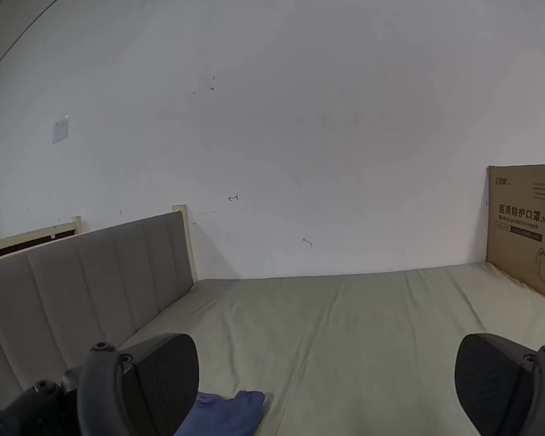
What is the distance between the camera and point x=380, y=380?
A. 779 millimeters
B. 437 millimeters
B
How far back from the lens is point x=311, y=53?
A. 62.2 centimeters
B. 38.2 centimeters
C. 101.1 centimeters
C
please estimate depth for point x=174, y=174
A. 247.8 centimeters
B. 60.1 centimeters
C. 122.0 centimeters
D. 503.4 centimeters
C
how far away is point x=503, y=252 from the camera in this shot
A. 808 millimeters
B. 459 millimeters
A
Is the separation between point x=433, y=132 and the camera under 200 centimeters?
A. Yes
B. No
A
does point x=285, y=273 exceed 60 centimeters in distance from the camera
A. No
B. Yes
B
